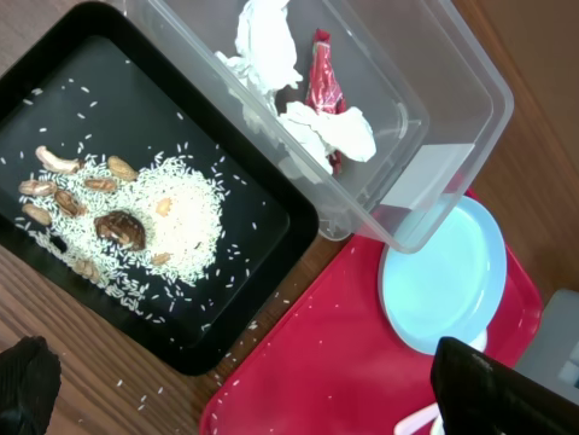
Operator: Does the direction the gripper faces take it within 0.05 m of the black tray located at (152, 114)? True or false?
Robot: false
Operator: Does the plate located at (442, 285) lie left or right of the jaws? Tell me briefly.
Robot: right
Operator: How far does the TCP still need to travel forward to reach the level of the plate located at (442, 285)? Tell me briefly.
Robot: Estimated 0.312 m.
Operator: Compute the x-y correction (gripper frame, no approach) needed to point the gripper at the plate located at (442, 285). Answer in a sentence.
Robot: Move 0.234 m right and 0.204 m down.
